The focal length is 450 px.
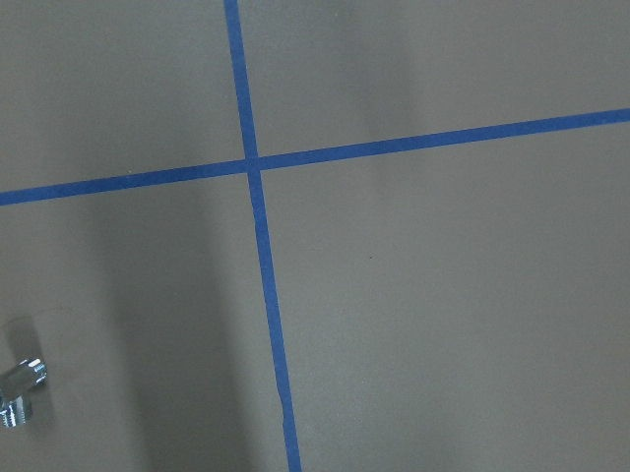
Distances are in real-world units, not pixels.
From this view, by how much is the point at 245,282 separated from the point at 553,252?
24.7 centimetres

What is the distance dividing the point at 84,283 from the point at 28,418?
103mm

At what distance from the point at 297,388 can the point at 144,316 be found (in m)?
0.134

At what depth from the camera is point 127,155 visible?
1.143ft

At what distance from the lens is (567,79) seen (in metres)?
0.354

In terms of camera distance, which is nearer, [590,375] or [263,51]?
[263,51]

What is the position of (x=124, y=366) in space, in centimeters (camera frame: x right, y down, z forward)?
(-15.1, 10.4, 35.9)

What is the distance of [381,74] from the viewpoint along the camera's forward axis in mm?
350

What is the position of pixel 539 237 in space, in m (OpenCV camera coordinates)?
(0.179, 0.002, 0.362)

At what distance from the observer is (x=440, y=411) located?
368 millimetres

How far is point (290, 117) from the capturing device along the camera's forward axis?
350mm

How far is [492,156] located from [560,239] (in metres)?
0.086

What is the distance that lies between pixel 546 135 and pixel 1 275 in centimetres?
44.0

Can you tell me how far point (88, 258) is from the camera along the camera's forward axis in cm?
35.3

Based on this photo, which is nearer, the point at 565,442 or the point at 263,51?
the point at 263,51

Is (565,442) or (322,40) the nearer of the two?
(322,40)

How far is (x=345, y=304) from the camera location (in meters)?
0.361

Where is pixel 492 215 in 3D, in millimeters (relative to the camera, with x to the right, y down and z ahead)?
(140, -15, 360)

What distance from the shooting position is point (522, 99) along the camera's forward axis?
1.162 ft

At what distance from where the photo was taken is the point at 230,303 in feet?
1.175

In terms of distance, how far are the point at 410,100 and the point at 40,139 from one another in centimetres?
28.5
